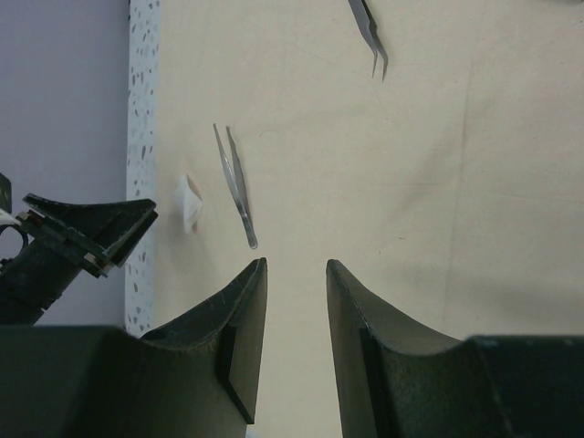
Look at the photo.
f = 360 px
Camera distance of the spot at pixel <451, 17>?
20.5 cm
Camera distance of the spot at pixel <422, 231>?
22.1 cm
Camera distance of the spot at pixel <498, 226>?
18.8 cm
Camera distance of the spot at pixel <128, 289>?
64.3 cm
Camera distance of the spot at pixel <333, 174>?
27.4 cm
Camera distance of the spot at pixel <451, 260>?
20.7 cm
